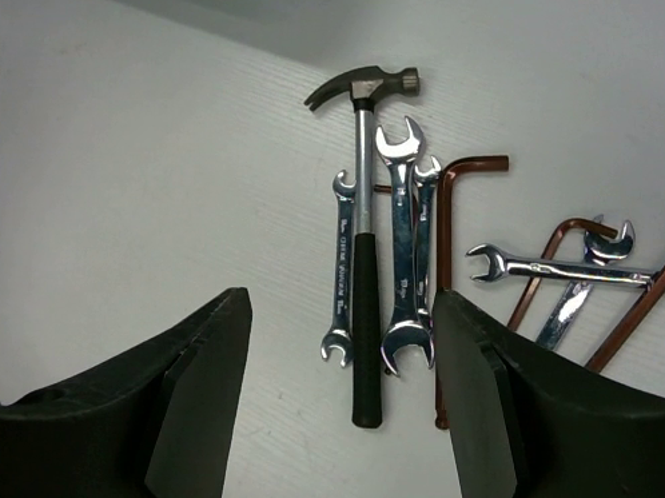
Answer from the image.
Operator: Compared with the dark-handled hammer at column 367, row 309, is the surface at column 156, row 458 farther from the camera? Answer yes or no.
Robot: No
